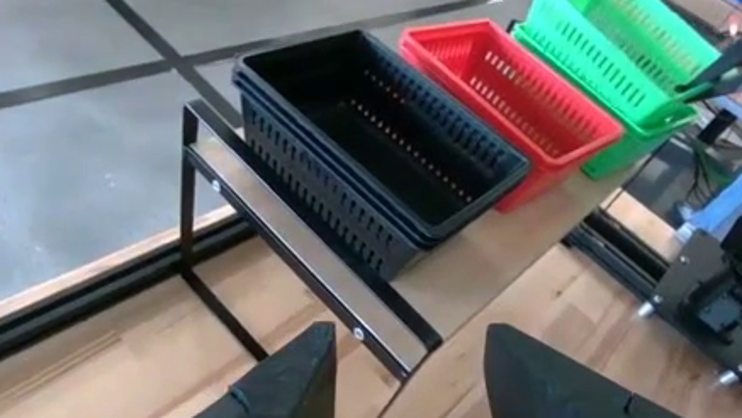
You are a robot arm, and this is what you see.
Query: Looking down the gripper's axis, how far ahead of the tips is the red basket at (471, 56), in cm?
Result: 40.5 centimetres
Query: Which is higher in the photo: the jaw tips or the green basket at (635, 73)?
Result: the green basket at (635, 73)
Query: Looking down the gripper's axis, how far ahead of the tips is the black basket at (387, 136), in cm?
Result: 28.9 centimetres
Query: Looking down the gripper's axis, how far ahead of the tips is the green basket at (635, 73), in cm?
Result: 38.4 centimetres
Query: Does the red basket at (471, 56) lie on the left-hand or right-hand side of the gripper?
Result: right
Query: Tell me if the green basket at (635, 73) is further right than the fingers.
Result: yes
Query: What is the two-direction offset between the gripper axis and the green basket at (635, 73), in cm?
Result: right by 21.0 centimetres, then up by 4.2 centimetres
